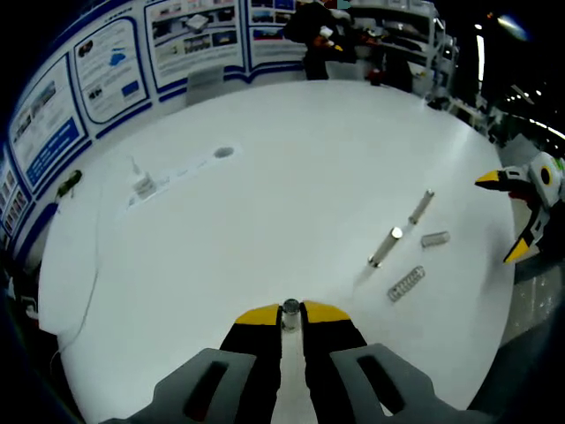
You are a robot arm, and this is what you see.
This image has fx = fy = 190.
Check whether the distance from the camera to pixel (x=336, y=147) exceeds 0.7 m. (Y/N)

N

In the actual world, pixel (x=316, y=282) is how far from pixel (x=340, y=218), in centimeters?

9 cm

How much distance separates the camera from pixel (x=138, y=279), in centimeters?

18 cm

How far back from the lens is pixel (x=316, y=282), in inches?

7 in

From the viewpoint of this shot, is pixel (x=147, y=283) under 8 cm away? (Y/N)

N

